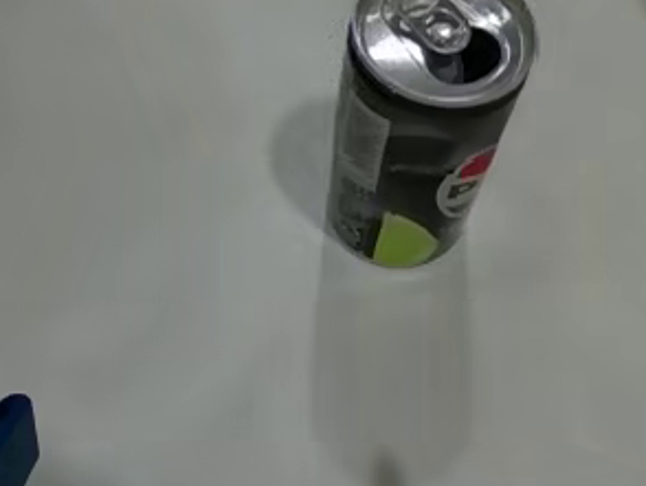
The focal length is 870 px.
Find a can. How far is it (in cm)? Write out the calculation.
Position in the image: (427, 75)
Opposite edges: (341, 81), (495, 145)
Apparent size = √((495 − 341)² + (145 − 81)²) = 167 px
Physical size ≈ 4.7 cm
Distance = focal length × physical size / apparent size = 870 × 4.7 / 167 = 24.5 cm
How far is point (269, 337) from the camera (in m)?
0.286
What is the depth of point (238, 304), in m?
0.291
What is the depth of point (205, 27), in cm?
35.4
